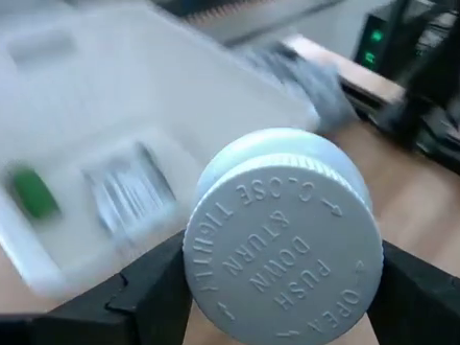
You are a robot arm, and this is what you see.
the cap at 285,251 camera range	8.4 centimetres
